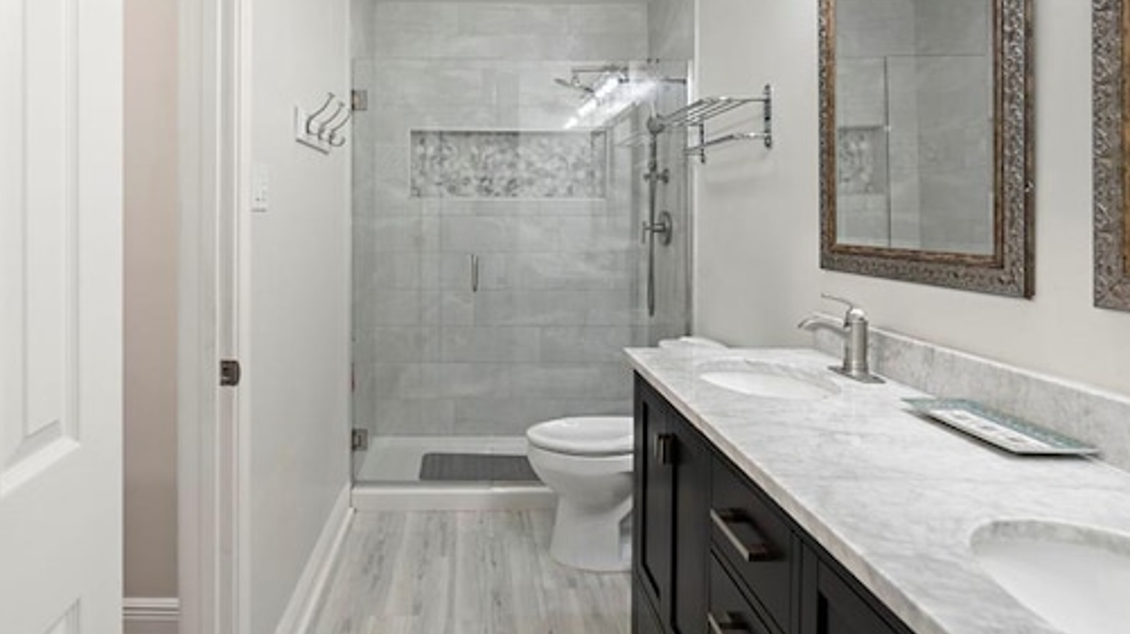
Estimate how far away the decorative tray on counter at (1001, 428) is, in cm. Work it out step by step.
Opposite edges: (911, 399), (1073, 457)
True size ≈ 28.4 cm
Size in the image = √((1073 − 911)² + (457 − 399)²) = 172 px
Focal length ≈ 740 px
Distance = focal length × true size ÷ size in the image = 740 × 28.4 ÷ 172 = 122.2 cm
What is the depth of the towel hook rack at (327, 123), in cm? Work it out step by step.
Opposite edges: (327, 93), (327, 155)
True size ≈ 21.7 cm
Size in the image = 155 − 93 = 62 px
Distance = focal length × true size ÷ size in the image = 740 × 21.7 ÷ 62 = 259.0 cm
